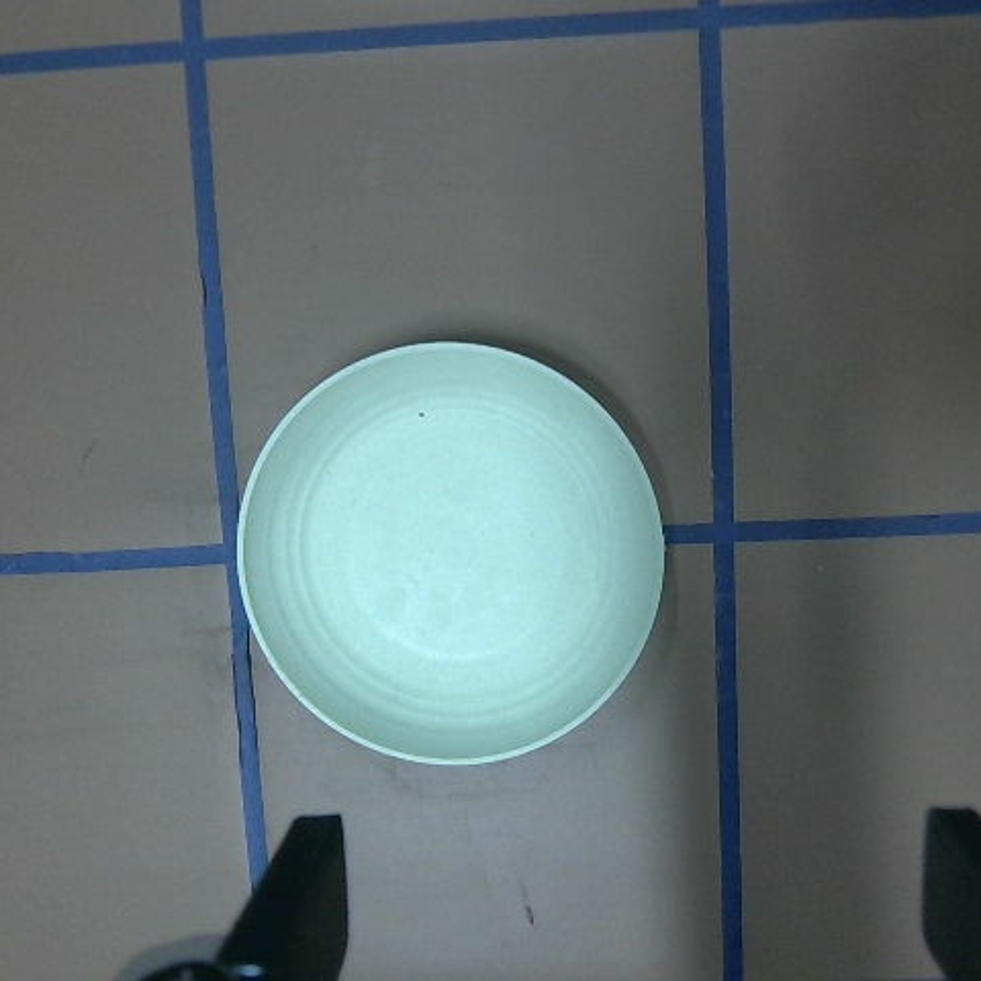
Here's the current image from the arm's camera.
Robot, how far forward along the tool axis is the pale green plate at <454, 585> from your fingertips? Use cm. about 30.9cm
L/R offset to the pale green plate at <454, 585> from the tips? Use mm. left 63mm
